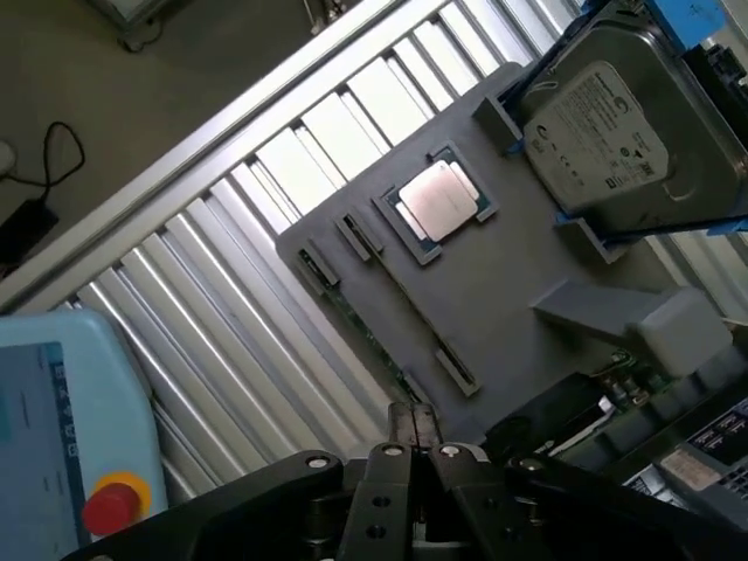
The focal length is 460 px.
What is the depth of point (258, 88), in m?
0.317
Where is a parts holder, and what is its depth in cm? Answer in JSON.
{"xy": [526, 281], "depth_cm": 31.7}
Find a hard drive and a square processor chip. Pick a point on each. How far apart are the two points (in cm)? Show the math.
Hard drive: at (608, 130), depth ≈ 21.6 cm
Square processor chip: at (440, 199), depth ≈ 29.9 cm
Gap across the image ≈ 7.0 cm
Depth gap = 29.9 − 21.6 = 8.3 cm
Straight-line distance = √(gap across the image² + depth gap²) = √(7.0² + 8.3²) = 10.9 cm
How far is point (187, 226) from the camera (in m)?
0.326
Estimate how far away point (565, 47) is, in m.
0.209
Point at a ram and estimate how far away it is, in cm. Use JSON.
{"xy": [373, 339], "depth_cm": 31.5}
